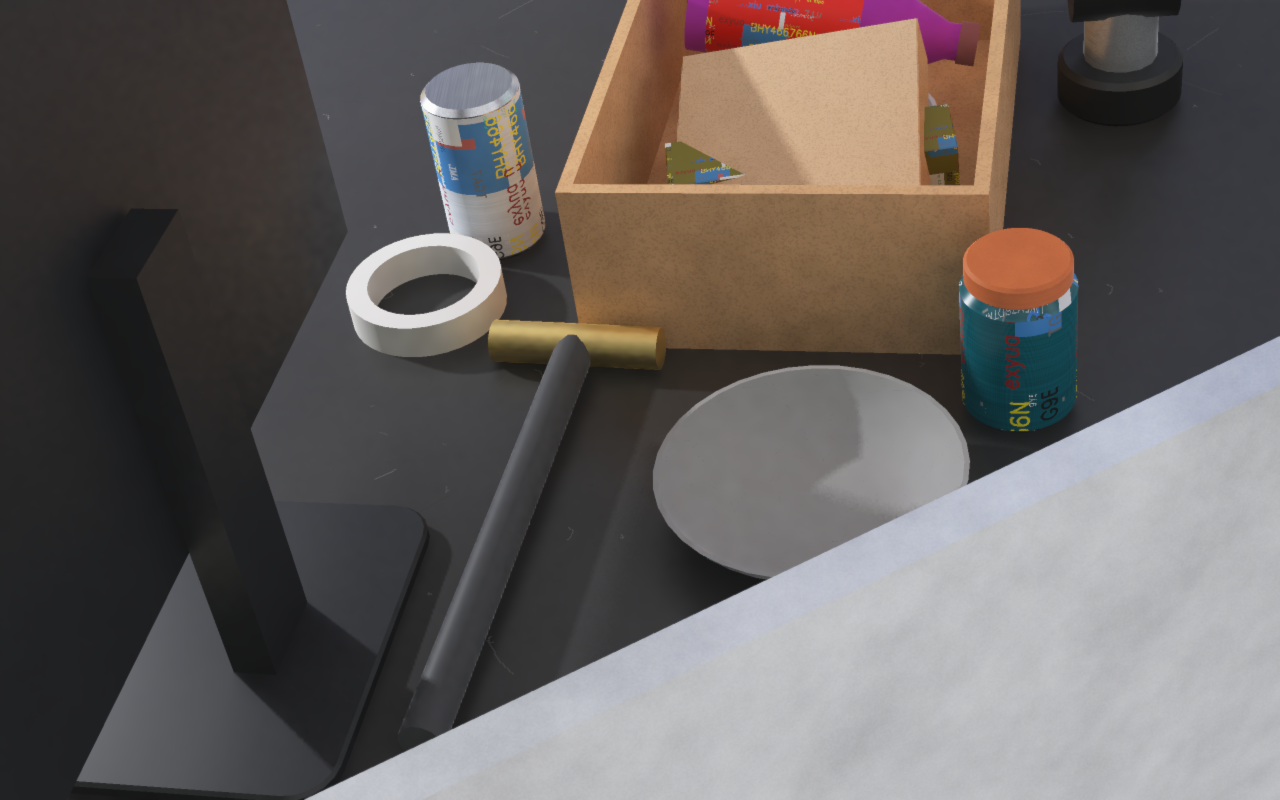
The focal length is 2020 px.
From the viewpoint of this photo, the can seen at (x=484, y=157) is 133.2 cm away.
In this image, the depth of the bowl seen at (x=803, y=464) is roughly 118.7 cm.
The distance separating the monitor seen at (x=168, y=415) and the can seen at (x=484, y=157) is roughly 40.6 cm.
Of the jar seen at (x=1018, y=329) and the monitor seen at (x=168, y=415), the one sitting further away is the jar.
As the crow flies, the bowl seen at (x=803, y=464) to the jar seen at (x=1018, y=329) is 14.9 cm.
The surface at (x=745, y=564) has a depth from the camera of 111.6 cm.
